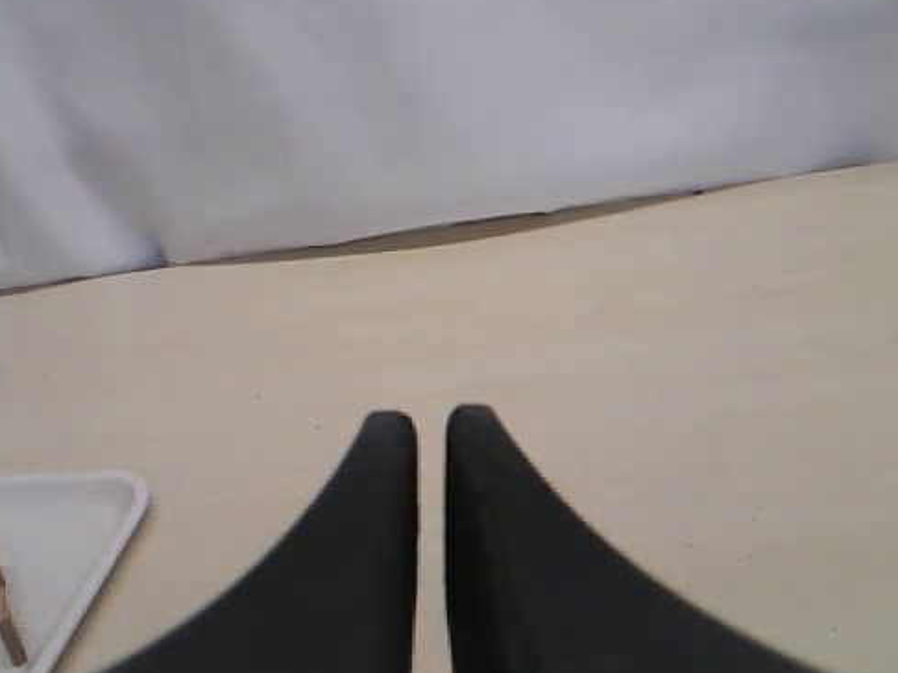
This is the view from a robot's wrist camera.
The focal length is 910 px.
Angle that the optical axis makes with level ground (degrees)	30°
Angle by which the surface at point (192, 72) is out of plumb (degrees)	2°
